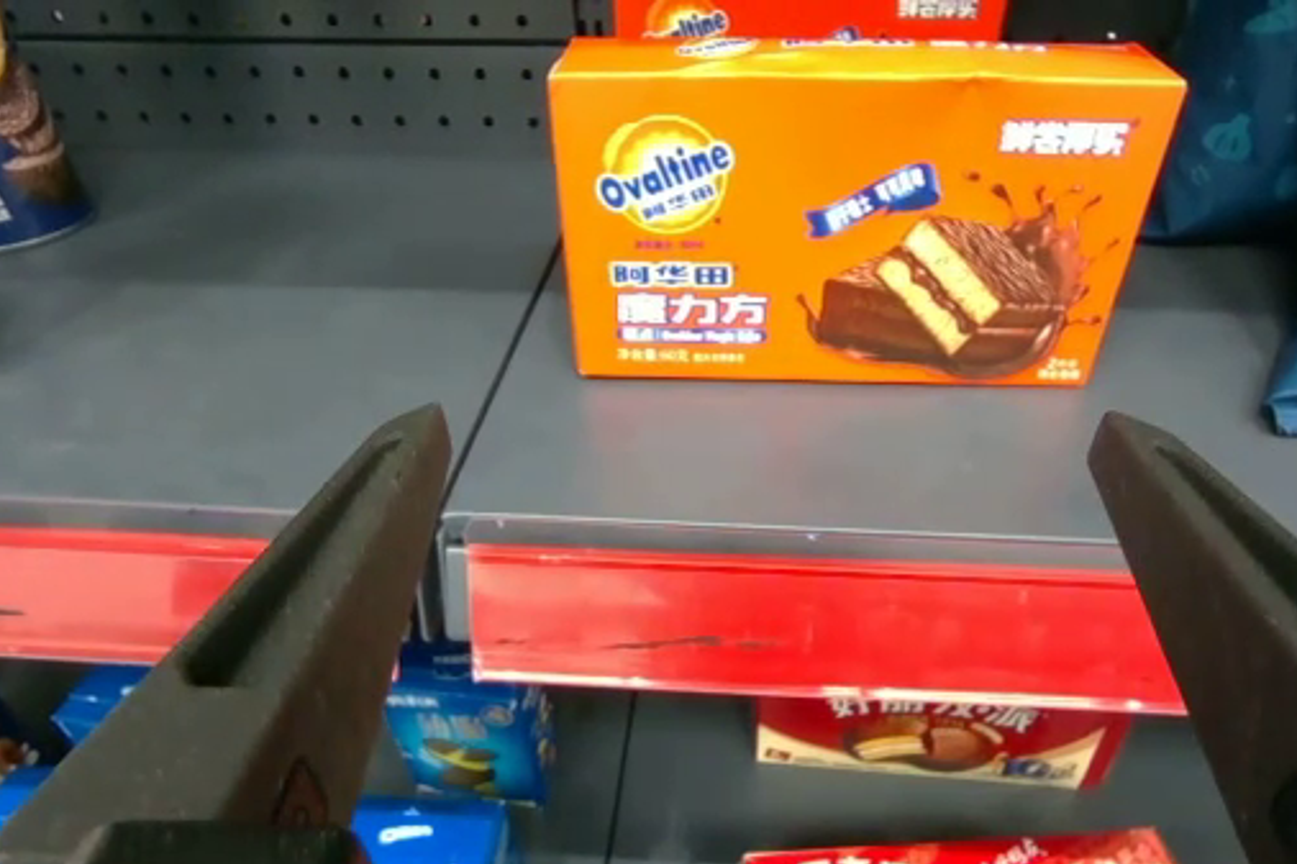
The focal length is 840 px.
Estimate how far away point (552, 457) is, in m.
0.264
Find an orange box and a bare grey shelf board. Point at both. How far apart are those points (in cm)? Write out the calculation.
Orange box: at (854, 206), depth ~ 26.1 cm
Bare grey shelf board: at (716, 806), depth ~ 62.7 cm
Offset in the image plane ~ 34.2 cm
Depth offset = 62.7 - 26.1 = 36.6 cm
Distance = sqrt(offset in the image plane**2 + depth offset**2) = sqrt(34.2**2 + 36.6**2) = 50.1 cm
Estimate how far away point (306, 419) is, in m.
0.279
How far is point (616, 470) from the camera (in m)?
0.260
